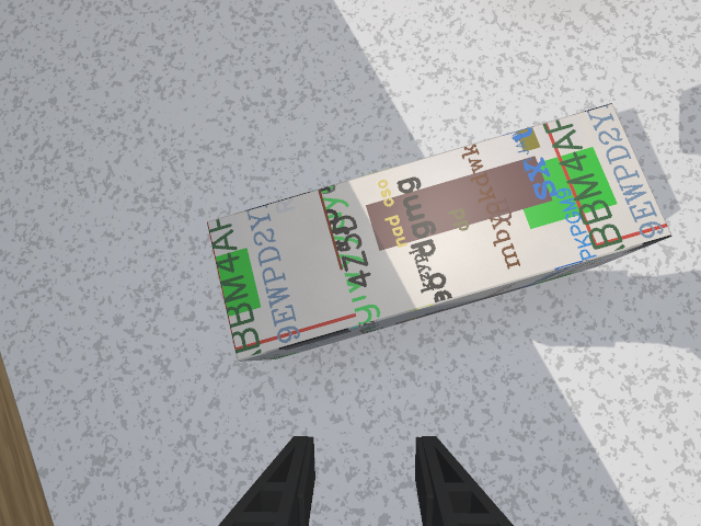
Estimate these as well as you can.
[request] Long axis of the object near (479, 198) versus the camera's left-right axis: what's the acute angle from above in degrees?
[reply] 16 deg
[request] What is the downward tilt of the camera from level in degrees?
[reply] 78 deg
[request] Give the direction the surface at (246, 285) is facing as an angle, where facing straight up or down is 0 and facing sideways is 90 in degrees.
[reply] 0 deg
